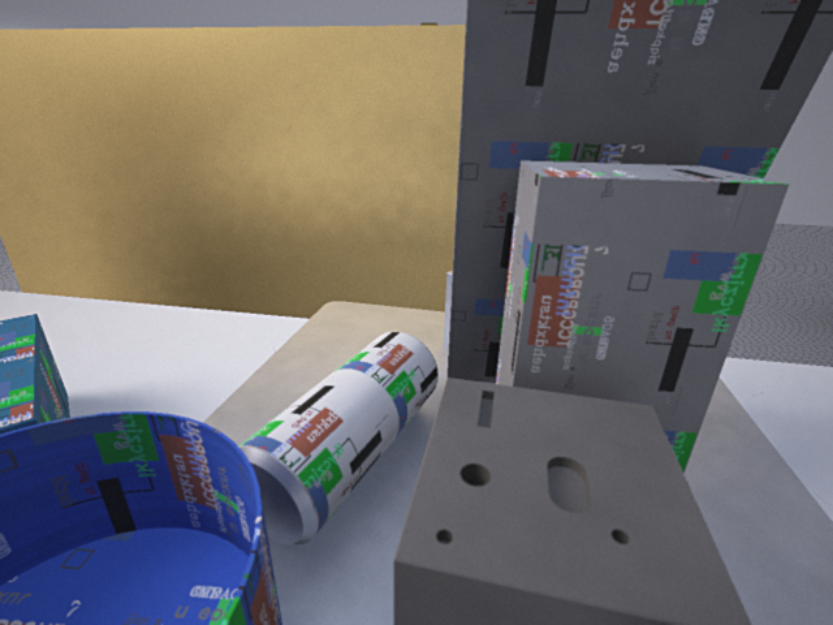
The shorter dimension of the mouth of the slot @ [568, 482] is 1.3 cm.
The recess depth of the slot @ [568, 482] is 0.4 cm.
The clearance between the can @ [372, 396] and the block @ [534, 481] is 3.4 cm.
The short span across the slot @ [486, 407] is 0.5 cm.
